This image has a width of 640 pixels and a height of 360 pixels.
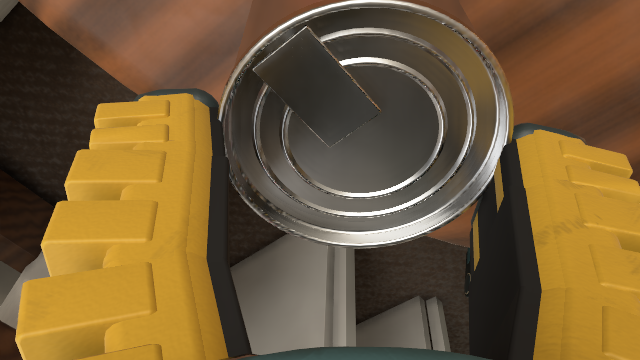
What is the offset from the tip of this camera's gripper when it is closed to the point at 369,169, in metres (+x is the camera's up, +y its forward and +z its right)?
(0.005, 0.004, 0.003)

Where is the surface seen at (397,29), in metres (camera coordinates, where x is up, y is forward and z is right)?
(0.028, 0.102, 0.015)

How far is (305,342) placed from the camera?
110.7 centimetres

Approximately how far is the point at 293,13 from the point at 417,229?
6.0cm

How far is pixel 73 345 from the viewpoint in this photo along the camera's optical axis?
0.066m

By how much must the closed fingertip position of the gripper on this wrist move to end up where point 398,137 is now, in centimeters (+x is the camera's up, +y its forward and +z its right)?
(1.2, -0.2, 0.9)

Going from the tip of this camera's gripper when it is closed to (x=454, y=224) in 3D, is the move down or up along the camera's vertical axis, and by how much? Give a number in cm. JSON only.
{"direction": "down", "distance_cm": 2.9}

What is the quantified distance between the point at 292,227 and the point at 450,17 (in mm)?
60

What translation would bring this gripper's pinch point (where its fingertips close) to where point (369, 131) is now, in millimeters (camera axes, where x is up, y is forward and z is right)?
(13, -3, 3)

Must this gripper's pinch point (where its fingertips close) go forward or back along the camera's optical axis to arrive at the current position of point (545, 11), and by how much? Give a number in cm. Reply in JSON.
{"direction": "forward", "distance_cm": 17.6}

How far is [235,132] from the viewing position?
0.380 feet

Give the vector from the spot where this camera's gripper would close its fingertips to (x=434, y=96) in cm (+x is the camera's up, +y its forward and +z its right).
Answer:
(2.0, -0.9, 1.5)

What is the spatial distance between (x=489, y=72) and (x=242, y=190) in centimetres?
5.8

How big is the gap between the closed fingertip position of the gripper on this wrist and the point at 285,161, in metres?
0.017

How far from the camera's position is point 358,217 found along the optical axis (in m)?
0.130

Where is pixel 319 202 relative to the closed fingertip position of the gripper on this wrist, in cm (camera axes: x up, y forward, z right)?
(-0.3, 1.0, -0.8)

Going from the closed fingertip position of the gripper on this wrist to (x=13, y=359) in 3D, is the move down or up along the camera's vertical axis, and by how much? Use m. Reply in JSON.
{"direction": "down", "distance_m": 0.178}

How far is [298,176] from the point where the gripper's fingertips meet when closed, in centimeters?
1.4

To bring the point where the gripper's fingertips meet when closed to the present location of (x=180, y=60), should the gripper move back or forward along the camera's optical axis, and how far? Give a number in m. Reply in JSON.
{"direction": "forward", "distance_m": 0.201}

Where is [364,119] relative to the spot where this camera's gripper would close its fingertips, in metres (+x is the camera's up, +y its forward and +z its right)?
(0.015, -0.007, 0.001)
